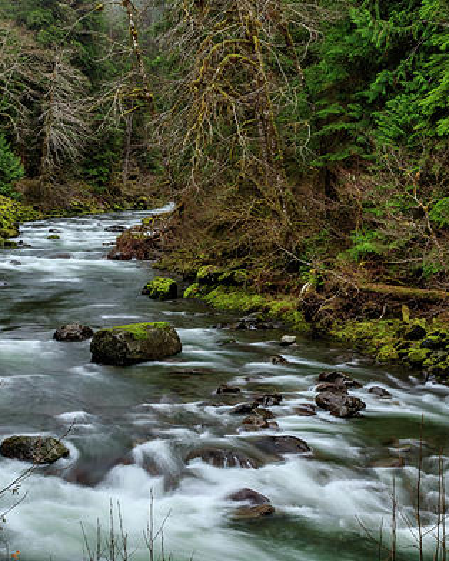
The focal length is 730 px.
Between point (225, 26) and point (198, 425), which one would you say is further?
point (225, 26)

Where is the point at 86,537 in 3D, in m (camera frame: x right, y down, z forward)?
(-0.98, 1.86, 5.97)

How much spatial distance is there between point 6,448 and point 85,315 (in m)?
6.15

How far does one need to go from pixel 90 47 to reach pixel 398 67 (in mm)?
18570

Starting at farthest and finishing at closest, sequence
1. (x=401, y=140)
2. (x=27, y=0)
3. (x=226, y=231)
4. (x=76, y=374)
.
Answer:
1. (x=27, y=0)
2. (x=226, y=231)
3. (x=401, y=140)
4. (x=76, y=374)

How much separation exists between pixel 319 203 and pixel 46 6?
60.2 feet

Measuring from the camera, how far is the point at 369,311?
1196cm

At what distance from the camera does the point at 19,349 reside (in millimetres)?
11261

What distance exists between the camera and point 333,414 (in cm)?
870

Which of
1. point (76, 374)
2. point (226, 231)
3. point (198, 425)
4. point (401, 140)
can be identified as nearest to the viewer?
point (198, 425)

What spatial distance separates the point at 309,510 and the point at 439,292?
524 cm

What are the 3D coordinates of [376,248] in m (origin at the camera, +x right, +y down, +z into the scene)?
(2.54, -0.54, 12.01)

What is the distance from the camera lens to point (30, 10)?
27.4m

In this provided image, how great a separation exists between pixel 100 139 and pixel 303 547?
2487 cm

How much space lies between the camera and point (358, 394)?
939 centimetres

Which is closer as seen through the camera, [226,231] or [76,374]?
[76,374]

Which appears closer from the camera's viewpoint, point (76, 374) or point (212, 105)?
point (76, 374)

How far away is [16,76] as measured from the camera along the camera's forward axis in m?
27.2

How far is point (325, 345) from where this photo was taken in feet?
37.9

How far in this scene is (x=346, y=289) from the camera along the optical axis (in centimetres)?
1215

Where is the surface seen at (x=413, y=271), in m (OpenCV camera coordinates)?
(3.14, -0.16, 11.93)

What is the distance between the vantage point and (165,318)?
13437 millimetres

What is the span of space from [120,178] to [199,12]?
15.2 m
